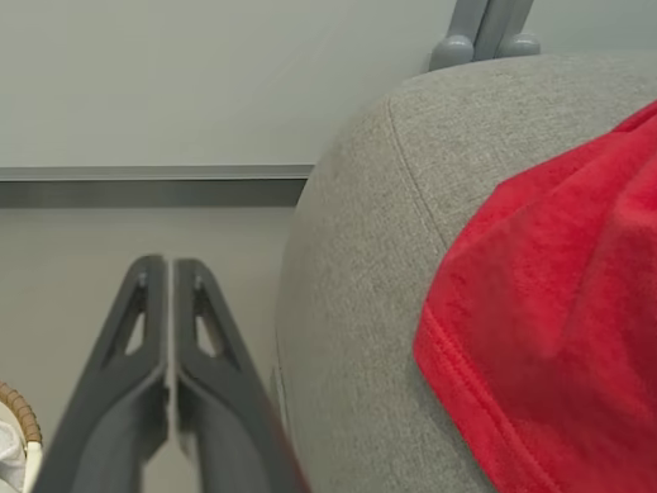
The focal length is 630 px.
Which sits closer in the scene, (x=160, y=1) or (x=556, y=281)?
(x=556, y=281)

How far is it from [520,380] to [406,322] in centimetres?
6.9

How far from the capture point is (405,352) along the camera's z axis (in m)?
0.28

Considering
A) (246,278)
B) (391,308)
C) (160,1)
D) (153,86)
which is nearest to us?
(391,308)

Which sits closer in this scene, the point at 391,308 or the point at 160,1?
the point at 391,308

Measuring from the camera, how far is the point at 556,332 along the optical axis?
0.700 feet

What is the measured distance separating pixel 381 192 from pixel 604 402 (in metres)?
0.17

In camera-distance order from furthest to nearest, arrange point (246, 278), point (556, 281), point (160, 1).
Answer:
1. point (246, 278)
2. point (160, 1)
3. point (556, 281)

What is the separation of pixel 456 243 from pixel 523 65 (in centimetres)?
16.3

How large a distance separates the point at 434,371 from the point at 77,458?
199mm

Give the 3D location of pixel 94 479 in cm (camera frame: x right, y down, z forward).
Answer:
(-2.4, 2.5, 6.2)

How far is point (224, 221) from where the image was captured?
0.76 meters

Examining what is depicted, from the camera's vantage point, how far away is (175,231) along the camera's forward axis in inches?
28.78

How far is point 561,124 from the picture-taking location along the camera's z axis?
1.102 feet

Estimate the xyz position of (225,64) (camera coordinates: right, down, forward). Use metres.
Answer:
(-0.101, -0.187, 0.629)

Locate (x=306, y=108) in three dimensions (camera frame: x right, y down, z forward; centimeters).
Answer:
(-2.3, -14.9, 68.7)

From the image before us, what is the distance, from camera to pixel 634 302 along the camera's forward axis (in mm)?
196

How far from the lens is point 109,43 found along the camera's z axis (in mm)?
583

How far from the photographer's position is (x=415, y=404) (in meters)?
0.27

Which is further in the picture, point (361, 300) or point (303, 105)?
point (303, 105)

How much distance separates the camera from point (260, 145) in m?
0.71

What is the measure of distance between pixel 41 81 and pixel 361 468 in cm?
51.2

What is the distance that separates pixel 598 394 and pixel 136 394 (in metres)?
0.16
